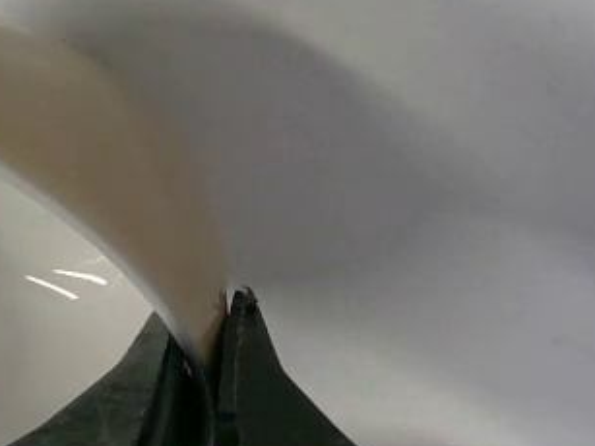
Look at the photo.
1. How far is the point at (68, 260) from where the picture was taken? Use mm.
181 mm
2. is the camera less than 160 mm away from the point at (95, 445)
Yes
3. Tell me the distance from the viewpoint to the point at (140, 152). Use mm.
126 mm
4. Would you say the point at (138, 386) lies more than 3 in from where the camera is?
Yes
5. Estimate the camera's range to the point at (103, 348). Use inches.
7.1 in
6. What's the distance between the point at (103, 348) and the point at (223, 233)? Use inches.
1.7 in
